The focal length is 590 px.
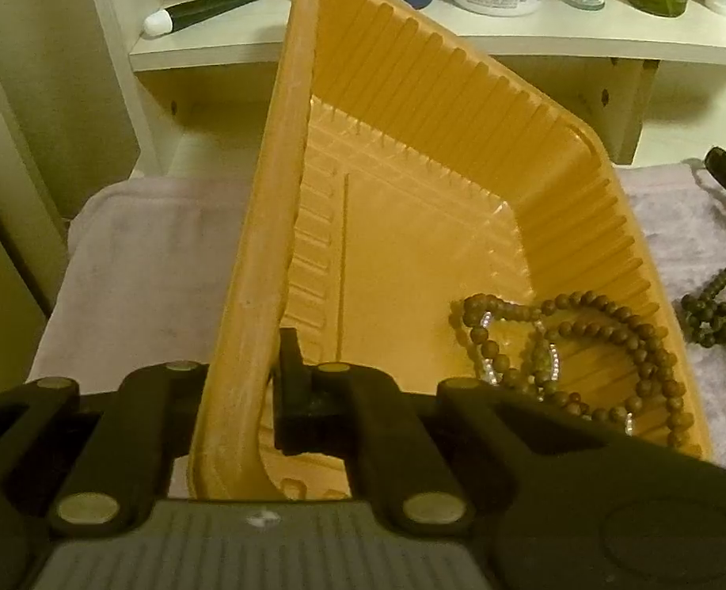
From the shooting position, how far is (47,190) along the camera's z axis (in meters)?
0.497

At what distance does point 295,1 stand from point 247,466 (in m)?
0.188

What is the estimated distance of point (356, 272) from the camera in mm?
242

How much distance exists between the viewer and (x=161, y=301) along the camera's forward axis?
31.8 cm

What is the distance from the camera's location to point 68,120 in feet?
1.500

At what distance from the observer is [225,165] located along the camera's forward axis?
1.302 ft

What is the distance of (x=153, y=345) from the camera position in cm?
30.0

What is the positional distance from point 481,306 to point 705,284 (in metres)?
0.158

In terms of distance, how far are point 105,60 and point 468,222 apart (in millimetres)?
315

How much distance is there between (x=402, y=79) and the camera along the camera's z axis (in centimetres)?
30.1

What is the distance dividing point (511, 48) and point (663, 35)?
10.7 centimetres

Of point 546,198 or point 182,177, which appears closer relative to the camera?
point 546,198

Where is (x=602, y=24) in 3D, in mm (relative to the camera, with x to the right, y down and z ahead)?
(157, -160, 322)

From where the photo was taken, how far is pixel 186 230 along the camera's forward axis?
1.158ft

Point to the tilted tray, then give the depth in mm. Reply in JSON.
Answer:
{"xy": [435, 186], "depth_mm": 320}

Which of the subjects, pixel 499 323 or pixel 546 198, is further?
pixel 546 198

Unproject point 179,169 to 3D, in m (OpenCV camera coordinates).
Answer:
(-0.128, -0.088, 0.394)

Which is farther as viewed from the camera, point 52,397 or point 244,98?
point 244,98
